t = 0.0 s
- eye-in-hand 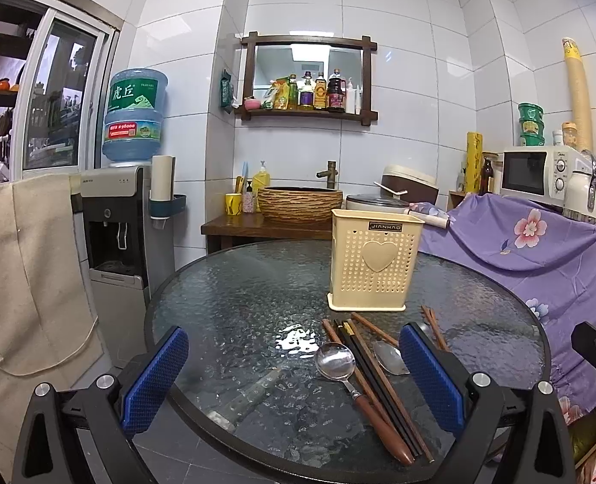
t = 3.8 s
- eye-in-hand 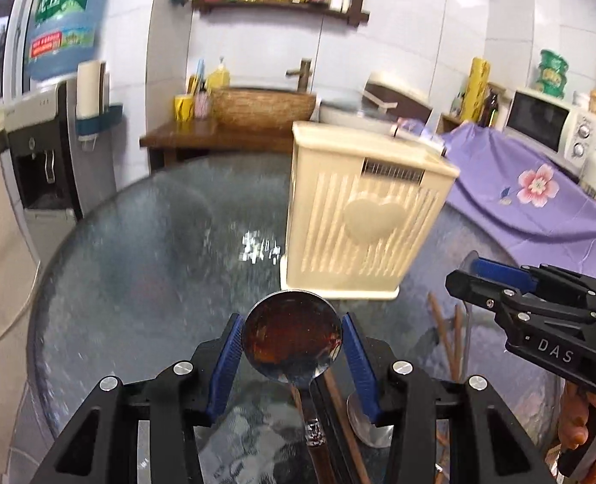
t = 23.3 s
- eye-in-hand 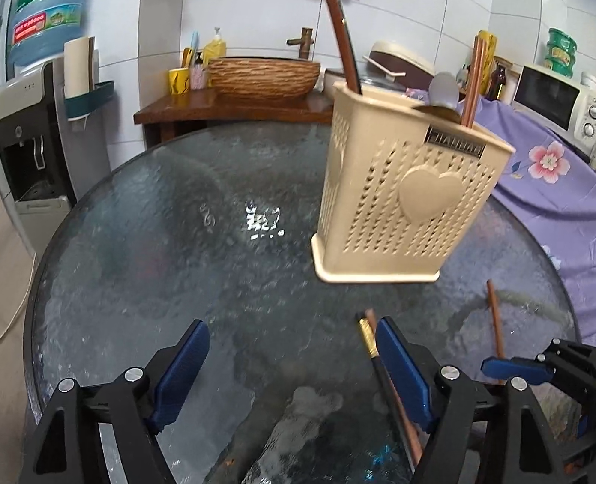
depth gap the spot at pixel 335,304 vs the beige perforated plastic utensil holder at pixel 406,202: 39 millimetres.
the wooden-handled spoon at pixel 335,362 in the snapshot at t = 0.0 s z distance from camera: 263 millimetres.
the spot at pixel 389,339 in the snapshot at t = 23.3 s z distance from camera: 92 millimetres.
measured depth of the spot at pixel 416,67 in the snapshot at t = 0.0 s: 1215 millimetres.
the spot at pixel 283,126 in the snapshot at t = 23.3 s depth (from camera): 552 millimetres.
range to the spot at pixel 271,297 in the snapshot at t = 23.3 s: 212 millimetres.
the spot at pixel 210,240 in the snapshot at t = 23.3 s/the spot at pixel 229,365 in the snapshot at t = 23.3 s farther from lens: The spot at pixel 210,240 in the snapshot at t = 23.3 s.
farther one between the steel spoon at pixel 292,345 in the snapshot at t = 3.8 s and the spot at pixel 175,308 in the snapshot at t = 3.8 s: The spot at pixel 175,308 in the snapshot at t = 3.8 s.
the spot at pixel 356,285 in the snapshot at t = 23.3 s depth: 233 millimetres.
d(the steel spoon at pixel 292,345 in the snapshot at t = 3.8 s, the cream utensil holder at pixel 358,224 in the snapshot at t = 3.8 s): 129 millimetres.
